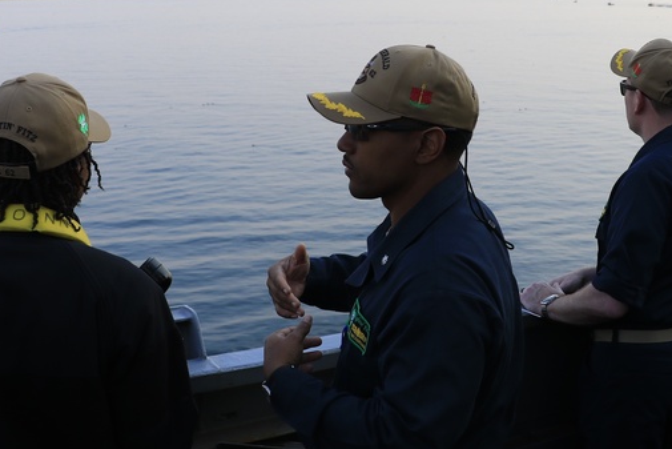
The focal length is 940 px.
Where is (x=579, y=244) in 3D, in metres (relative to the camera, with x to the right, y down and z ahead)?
(9.94, 0.82, 37.76)

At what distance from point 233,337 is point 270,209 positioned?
13.1 meters

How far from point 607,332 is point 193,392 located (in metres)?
1.46

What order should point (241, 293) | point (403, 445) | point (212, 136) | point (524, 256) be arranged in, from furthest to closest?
point (212, 136) > point (524, 256) > point (241, 293) > point (403, 445)

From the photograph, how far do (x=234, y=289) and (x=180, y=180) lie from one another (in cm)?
1413

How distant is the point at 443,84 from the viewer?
223 centimetres

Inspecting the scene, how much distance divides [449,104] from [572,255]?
115ft

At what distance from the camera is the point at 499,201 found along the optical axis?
1676 inches

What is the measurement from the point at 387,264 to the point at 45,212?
79 cm

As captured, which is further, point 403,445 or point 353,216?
point 353,216

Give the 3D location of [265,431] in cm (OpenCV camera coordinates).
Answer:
(-23, 67, 312)

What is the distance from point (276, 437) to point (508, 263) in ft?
4.10

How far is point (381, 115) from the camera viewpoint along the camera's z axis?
223 centimetres

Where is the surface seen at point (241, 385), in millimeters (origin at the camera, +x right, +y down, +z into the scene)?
(-294, 506, 3006)

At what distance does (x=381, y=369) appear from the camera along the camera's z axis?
2.12 metres

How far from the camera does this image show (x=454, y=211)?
224 centimetres

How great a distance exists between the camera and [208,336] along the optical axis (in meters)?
25.8

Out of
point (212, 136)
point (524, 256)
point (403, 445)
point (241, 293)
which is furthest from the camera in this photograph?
point (212, 136)

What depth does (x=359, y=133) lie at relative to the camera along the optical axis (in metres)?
2.30

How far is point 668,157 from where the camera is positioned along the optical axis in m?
3.30

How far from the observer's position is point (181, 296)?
29.5 meters

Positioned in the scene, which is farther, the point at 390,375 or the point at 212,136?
the point at 212,136

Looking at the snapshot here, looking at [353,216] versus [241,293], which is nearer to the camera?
[241,293]
